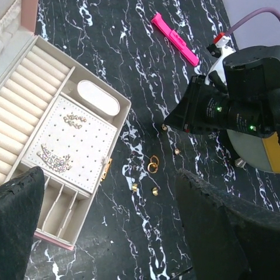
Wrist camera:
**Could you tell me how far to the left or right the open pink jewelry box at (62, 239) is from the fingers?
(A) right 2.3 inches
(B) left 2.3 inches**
(B) left 2.3 inches

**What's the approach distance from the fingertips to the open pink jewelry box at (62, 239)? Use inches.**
0.8 inches

